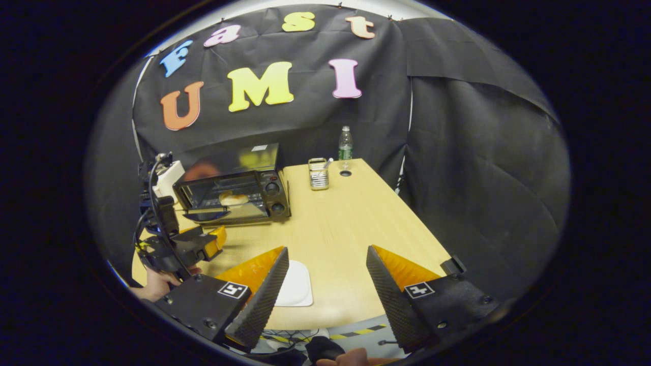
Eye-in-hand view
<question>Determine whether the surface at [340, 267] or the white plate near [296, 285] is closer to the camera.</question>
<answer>The white plate near [296, 285]</answer>
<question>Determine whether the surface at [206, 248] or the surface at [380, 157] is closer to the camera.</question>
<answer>The surface at [206, 248]</answer>
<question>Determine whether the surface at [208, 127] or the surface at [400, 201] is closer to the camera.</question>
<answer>The surface at [400, 201]</answer>
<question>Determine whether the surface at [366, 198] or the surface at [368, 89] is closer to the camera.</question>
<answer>The surface at [366, 198]</answer>
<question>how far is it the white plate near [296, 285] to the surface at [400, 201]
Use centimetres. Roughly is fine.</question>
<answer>46 centimetres</answer>
